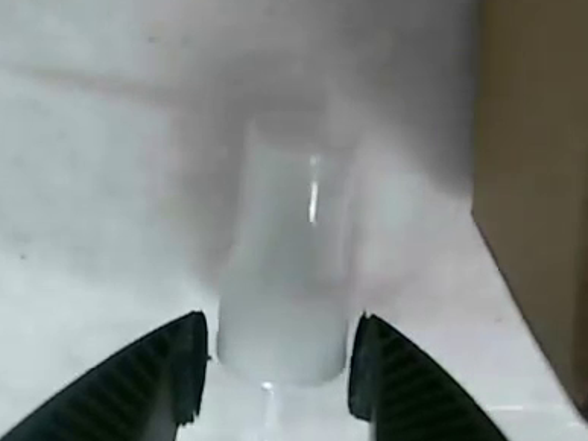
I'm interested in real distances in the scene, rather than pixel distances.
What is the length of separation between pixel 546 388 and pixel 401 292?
37 mm

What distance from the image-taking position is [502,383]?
0.462 ft

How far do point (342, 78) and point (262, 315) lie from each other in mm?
46

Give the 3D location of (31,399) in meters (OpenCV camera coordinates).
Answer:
(-0.057, 0.039, 0.145)

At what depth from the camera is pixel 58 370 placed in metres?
0.14

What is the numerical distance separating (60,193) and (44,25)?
30 mm

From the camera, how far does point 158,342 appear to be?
118 mm

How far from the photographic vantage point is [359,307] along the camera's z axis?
13.4cm

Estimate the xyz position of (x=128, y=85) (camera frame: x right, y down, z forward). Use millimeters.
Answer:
(-28, -23, 114)

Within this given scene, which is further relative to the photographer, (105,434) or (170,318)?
(170,318)

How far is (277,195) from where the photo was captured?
121 millimetres

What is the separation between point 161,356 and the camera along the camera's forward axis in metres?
0.12

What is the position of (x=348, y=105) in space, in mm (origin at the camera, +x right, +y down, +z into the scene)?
(9, -19, 115)

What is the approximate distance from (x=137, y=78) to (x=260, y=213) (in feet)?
0.10

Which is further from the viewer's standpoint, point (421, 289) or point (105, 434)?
point (421, 289)

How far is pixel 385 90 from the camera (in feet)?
0.38

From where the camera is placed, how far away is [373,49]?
4.38 inches

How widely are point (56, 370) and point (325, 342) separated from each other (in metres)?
0.06

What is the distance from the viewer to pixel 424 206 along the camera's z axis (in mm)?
123

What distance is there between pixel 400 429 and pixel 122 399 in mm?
42
